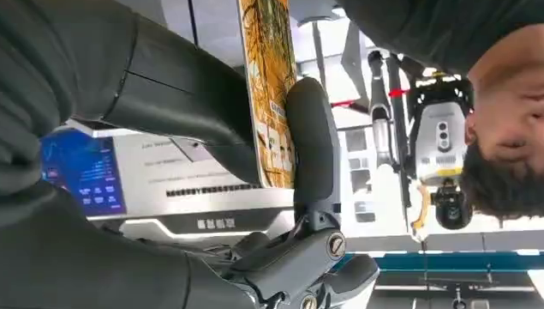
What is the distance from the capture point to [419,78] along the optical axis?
5.712 feet

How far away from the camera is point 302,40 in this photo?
157.28 inches

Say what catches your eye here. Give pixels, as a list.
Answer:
- card (268,63)

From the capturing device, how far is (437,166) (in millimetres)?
1608

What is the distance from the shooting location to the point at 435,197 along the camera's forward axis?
1760mm
